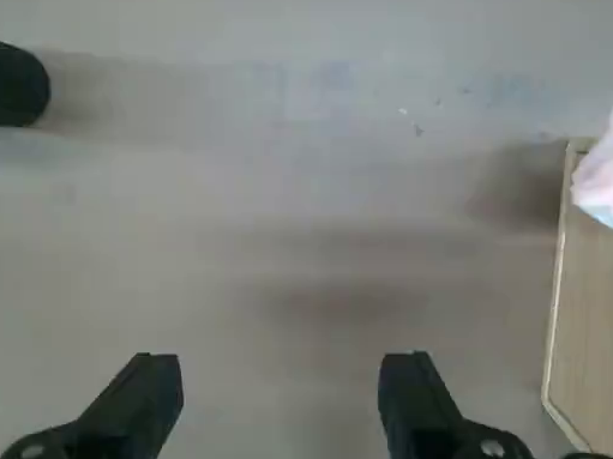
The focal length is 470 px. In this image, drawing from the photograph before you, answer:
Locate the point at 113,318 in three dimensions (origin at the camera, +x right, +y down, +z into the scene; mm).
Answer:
(-249, 114, 603)

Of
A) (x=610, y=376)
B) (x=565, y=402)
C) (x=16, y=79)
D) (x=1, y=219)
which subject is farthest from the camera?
(x=1, y=219)

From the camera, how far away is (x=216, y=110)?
54.7cm

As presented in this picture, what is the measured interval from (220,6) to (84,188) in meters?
0.27

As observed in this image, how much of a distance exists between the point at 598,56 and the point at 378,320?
40.1cm

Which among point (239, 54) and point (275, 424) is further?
point (275, 424)

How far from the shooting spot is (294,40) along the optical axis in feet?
1.73

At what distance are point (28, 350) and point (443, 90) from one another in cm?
62.3

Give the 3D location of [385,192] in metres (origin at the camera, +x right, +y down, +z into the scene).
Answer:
(0.095, -0.045, 0.555)

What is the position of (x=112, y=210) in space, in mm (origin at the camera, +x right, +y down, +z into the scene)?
(-240, -24, 576)

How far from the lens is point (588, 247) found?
49.2 centimetres

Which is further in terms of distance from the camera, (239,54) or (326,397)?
(326,397)

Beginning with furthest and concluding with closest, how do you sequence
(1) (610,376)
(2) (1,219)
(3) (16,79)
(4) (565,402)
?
(2) (1,219)
(4) (565,402)
(3) (16,79)
(1) (610,376)

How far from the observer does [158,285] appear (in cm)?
59.1

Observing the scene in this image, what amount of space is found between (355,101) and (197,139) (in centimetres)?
19.3

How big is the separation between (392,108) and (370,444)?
17.10 inches

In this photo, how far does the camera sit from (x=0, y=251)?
23.40 inches

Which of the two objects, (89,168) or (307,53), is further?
(89,168)

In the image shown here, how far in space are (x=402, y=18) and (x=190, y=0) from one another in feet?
0.80

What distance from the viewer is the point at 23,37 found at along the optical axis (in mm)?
544

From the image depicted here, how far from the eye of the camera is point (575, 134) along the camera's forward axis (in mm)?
532

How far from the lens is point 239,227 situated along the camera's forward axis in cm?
57.2

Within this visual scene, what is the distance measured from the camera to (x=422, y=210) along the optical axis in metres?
0.56
